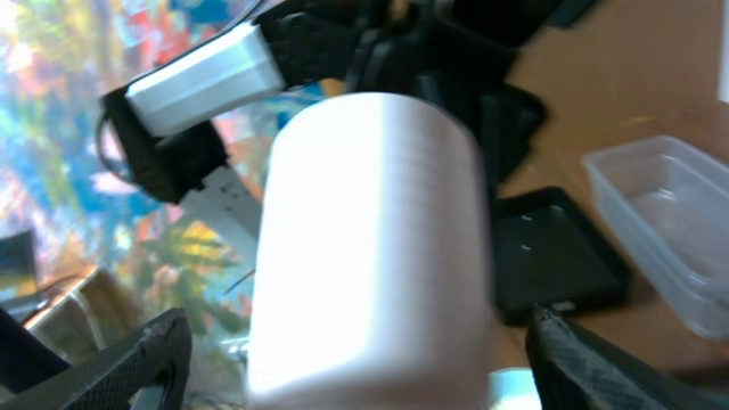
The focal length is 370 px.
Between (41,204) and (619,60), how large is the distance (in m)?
1.748

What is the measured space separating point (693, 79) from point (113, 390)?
3.557 feet

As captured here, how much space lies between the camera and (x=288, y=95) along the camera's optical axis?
37.22 inches

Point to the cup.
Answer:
(370, 238)

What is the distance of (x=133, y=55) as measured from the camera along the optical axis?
956 millimetres

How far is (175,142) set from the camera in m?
0.378

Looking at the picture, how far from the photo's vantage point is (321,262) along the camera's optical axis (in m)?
0.088

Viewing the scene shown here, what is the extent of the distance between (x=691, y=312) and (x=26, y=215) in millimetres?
1784

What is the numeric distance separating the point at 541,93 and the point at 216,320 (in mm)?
1396

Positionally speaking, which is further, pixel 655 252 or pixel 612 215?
pixel 612 215

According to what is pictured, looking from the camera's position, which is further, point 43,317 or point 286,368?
point 43,317

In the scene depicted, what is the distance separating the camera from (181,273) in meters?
1.373

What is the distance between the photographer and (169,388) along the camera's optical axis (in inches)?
3.26

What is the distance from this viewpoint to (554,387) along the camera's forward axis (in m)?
0.081

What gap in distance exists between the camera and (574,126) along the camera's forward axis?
0.876m

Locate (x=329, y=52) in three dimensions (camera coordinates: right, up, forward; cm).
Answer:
(-2.1, 10.0, 24.4)

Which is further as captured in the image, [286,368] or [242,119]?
[242,119]

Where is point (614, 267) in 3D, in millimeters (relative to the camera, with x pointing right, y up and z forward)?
(352, -88, 508)
